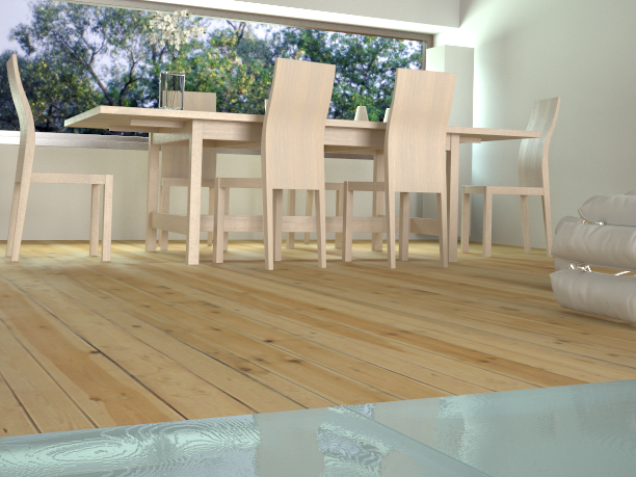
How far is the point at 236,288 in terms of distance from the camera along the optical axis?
3586 millimetres

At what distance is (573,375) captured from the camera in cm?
203

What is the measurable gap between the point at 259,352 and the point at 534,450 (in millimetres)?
908

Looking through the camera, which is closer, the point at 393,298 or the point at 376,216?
the point at 393,298

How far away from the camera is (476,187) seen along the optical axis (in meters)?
5.83

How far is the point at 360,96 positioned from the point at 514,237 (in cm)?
181

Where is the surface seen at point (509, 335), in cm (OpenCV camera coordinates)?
(53, 27, 258)

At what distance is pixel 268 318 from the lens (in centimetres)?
279

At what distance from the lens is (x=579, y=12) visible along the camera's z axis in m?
6.35

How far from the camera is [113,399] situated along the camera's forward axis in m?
1.70

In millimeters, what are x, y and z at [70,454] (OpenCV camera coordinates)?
(-355, 307, 1353)

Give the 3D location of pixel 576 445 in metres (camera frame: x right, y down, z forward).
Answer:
(0.40, 0.32, 1.47)

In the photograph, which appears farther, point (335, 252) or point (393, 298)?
point (335, 252)

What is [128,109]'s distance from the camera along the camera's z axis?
4.32m

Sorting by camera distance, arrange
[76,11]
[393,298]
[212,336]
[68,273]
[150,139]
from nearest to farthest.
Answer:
[212,336] → [393,298] → [68,273] → [150,139] → [76,11]

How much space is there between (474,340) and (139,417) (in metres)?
1.14

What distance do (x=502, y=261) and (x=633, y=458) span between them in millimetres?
4021

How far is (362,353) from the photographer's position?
2.23 m

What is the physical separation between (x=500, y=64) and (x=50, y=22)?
344 cm

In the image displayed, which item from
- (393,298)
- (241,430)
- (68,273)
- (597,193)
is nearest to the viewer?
(241,430)

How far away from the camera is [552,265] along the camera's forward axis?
5151 millimetres

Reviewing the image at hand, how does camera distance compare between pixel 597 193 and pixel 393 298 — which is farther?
pixel 597 193

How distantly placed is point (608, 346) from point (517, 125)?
4766mm
